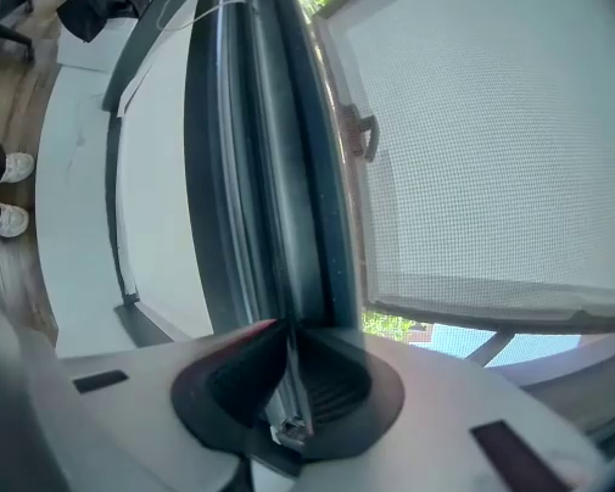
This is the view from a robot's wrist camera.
Distance from camera to point [415, 196]: does it exceed 0.58 m? Answer yes or no.
no
Give me the range from the camera to point [445, 127]. Use meters.
0.250
Has point [403, 110] got more than 0.62 m of space between it and the camera? Answer yes or no.
no
Next: depth of point [372, 214] minus depth of point [456, 152]. Use meters.
0.139
I'd like the distance from the camera to point [352, 147]. Use meters.
0.354
Find the depth of point [385, 105]. Use meters.
0.308
